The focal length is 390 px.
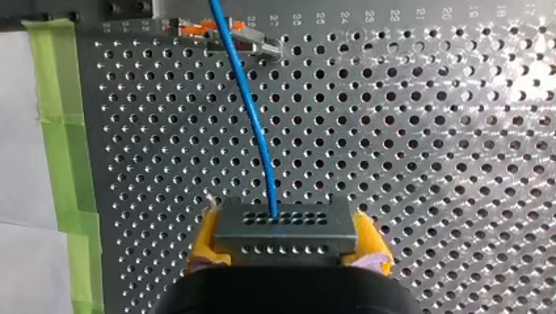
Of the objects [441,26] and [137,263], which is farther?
[137,263]

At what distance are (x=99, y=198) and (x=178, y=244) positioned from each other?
9.7cm

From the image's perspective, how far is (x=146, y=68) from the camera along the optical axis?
0.372 metres

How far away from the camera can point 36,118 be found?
40.7 centimetres

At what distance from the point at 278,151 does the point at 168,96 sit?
4.62 inches

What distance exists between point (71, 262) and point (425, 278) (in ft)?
1.222

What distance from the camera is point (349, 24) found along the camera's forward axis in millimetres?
329

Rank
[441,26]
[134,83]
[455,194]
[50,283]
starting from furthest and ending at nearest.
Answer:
1. [50,283]
2. [134,83]
3. [455,194]
4. [441,26]

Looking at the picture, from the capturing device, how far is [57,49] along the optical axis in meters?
0.385

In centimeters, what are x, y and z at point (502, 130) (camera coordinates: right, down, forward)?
(18.4, -3.1, 32.6)

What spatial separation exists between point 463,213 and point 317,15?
0.213m

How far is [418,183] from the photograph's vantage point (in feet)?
1.140

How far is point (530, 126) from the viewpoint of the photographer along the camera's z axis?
320 millimetres

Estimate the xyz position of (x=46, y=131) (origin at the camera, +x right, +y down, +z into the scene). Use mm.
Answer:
(-240, -38, 408)

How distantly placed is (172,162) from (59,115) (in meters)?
0.127

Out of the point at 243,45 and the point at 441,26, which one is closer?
the point at 243,45

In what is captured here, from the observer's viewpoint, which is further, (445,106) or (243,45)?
(445,106)

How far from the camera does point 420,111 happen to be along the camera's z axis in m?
0.334

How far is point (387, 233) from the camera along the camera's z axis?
363 millimetres

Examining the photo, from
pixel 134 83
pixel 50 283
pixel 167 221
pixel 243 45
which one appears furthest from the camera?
pixel 50 283

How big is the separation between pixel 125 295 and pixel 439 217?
0.337 m

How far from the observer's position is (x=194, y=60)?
0.361 m

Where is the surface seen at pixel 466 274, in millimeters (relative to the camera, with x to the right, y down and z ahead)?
(168, 96, 357)
